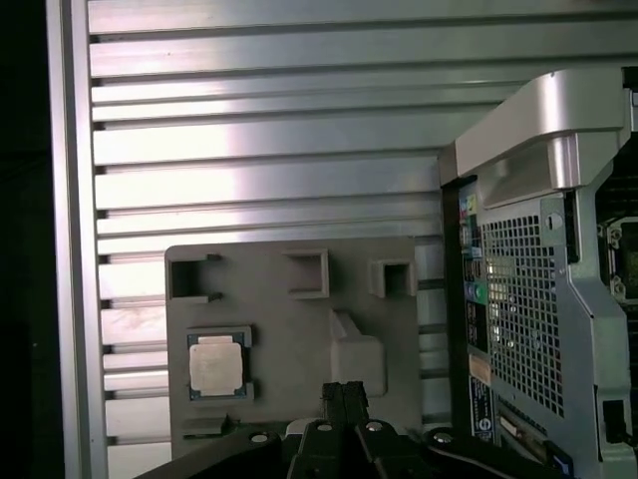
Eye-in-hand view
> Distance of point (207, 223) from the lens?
approximately 35.1 centimeters
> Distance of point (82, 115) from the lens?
approximately 35.0 centimeters
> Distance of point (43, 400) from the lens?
approximately 115.8 centimeters
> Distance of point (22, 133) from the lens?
approximately 116.5 centimeters
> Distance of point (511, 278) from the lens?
approximately 25.7 centimeters
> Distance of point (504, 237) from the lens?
approximately 26.3 centimeters
